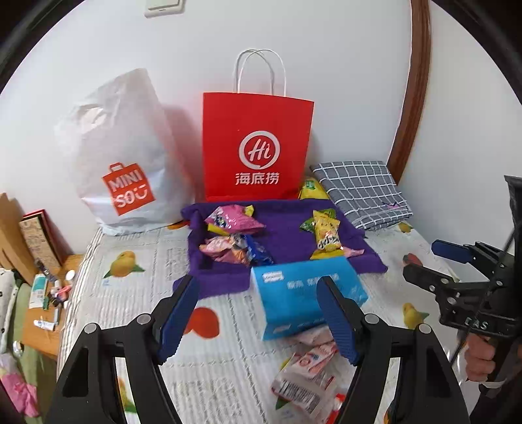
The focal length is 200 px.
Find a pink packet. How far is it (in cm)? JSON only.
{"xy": [229, 217], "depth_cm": 36.0}
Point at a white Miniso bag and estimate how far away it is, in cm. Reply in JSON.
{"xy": [115, 139], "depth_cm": 24.1}
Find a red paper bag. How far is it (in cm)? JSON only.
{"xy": [256, 137], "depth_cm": 36.8}
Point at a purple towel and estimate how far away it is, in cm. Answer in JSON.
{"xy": [283, 239], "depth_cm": 40.7}
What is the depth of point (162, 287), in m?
0.288
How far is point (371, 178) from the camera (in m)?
0.570
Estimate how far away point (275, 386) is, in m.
0.177
